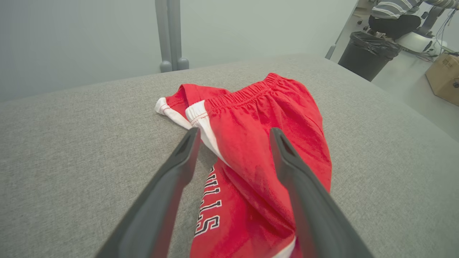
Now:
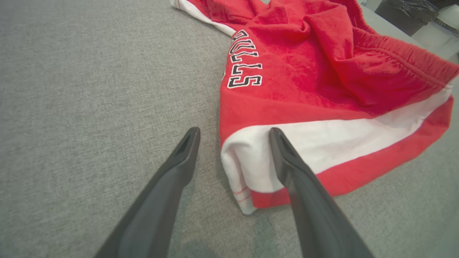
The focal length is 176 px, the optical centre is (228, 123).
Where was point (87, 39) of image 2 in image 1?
[73, 173]
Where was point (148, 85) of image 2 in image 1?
hidden
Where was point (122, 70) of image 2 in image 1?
[110, 212]
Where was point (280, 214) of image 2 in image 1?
out of view
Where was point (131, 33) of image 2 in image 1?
[117, 157]
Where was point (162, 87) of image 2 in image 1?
hidden
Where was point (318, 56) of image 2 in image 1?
hidden
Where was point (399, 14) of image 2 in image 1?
[363, 54]
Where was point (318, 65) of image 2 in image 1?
hidden
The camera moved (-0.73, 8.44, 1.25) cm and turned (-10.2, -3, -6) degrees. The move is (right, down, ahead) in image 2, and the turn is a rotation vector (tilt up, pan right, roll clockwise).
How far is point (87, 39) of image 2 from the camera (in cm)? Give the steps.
Same point in image 1: (73, 173)
Lens distortion: too large to triangulate
Estimated depth ≈ 16.4 cm
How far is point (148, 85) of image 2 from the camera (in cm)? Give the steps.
Same point in image 1: hidden, so can't triangulate
Estimated depth ≈ 14.6 cm
